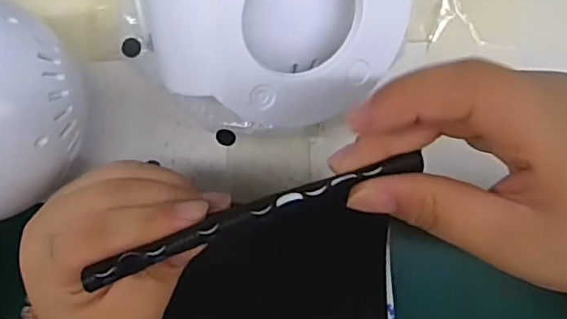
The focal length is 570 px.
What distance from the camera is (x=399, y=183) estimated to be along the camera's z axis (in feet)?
0.626

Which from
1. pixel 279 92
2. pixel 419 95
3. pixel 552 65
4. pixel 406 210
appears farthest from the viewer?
pixel 552 65

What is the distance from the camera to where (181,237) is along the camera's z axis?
7.55 inches

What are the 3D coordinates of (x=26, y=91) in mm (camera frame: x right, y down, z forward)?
(-108, -28, 226)

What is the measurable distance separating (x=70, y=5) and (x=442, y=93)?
240 mm

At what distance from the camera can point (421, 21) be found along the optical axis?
0.313 meters

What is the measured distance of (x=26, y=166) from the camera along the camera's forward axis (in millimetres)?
233

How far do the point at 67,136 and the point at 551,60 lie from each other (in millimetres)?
252

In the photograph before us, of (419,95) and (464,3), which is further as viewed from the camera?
(464,3)

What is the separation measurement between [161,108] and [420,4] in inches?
6.08

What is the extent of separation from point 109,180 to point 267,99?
2.71 inches

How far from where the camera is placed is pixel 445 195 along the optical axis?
188 millimetres

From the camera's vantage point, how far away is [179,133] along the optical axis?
0.324 metres

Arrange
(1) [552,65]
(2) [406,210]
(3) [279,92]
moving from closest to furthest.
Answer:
(2) [406,210]
(3) [279,92]
(1) [552,65]

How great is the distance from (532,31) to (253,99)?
181 millimetres

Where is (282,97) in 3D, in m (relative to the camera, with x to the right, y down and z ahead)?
(-0.001, -0.024, 0.220)

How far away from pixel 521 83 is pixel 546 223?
0.151 feet

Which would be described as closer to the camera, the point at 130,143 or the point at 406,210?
the point at 406,210

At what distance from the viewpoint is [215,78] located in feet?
0.680

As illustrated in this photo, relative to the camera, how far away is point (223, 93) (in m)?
0.211

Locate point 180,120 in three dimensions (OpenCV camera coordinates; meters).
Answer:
(-0.061, -0.023, 0.324)

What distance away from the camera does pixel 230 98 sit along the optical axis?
0.213 meters

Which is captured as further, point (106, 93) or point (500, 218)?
point (106, 93)
